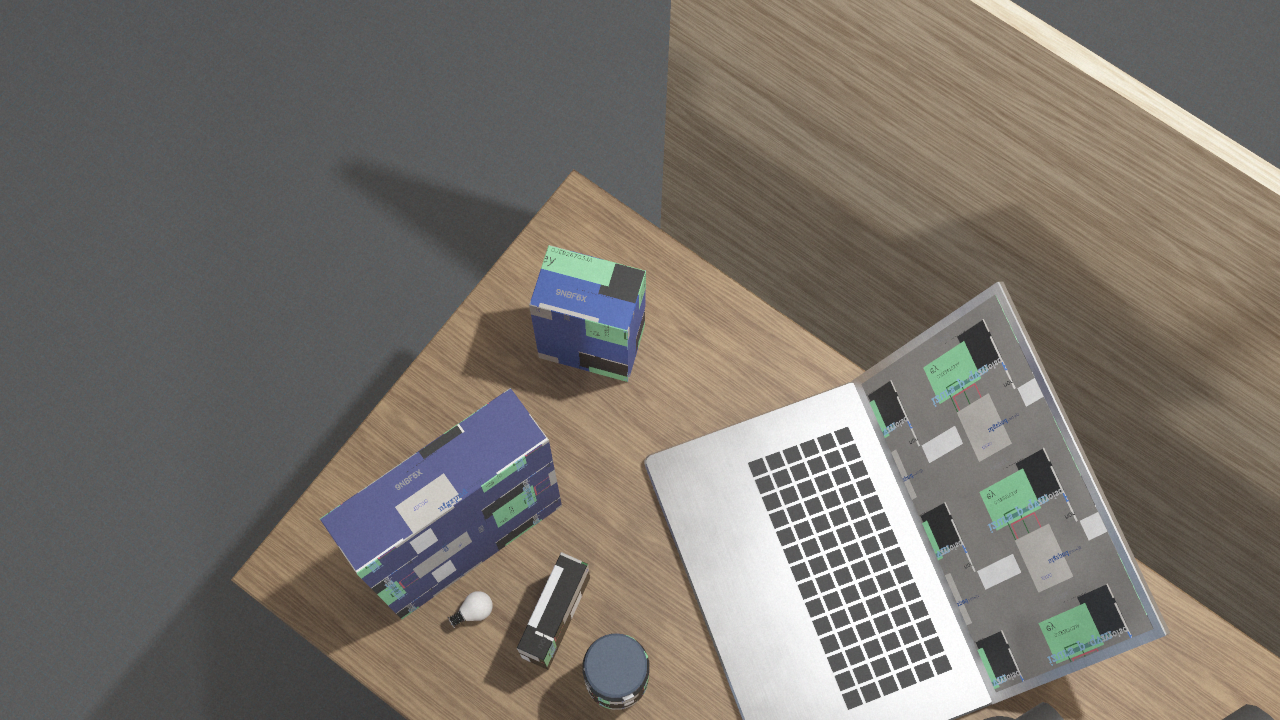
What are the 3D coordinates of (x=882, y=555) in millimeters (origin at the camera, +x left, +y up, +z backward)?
(-242, -195, -1530)

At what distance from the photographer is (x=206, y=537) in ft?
7.317

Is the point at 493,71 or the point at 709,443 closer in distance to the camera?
the point at 709,443

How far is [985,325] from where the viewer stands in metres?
1.448

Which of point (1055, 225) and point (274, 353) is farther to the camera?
point (274, 353)

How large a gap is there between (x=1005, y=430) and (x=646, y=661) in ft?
1.313

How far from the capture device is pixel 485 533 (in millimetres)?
1442

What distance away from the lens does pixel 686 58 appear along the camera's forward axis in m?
1.731

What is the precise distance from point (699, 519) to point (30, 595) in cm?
116.1

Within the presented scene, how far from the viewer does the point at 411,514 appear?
1.284 m

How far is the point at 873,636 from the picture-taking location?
1.507 m

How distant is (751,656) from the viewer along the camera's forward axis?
150.0 centimetres

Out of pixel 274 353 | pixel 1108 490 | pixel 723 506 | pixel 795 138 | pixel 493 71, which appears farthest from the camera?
pixel 493 71

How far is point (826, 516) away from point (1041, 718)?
0.306m

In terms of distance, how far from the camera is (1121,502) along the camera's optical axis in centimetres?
197.1

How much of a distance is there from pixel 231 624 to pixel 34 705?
0.291 metres

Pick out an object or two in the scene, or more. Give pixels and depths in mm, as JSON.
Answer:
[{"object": "box", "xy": [449, 505], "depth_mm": 1287}, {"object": "bulb", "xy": [473, 608], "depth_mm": 1497}]

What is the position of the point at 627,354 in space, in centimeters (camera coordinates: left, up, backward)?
(1.2, 0.5, -150.9)
